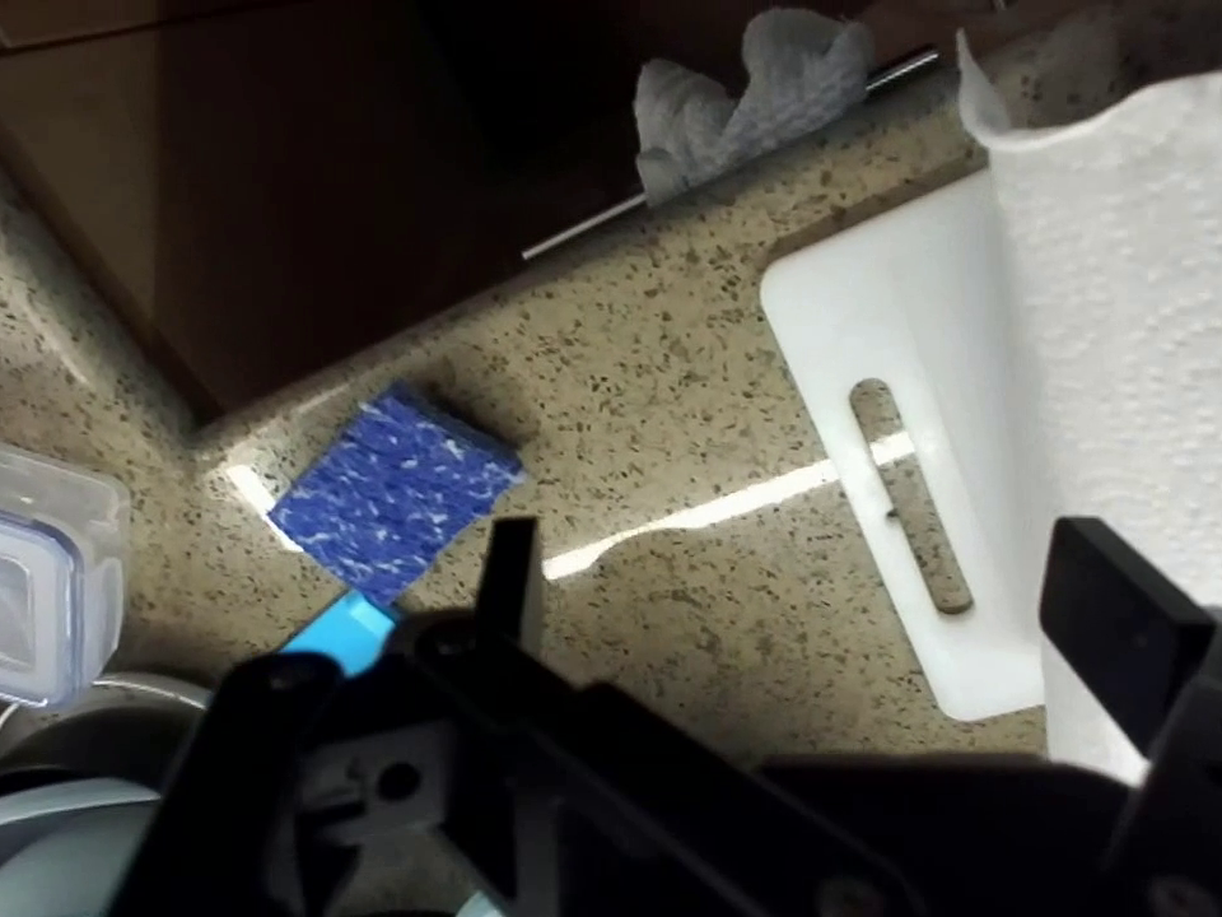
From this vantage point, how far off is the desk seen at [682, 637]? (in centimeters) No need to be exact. approximately 45 centimeters
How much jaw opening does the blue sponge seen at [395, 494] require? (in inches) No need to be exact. approximately 3 inches
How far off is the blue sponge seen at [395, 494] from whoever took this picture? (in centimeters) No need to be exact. approximately 40 centimeters
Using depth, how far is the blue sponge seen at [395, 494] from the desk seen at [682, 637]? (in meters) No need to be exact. approximately 0.15 meters
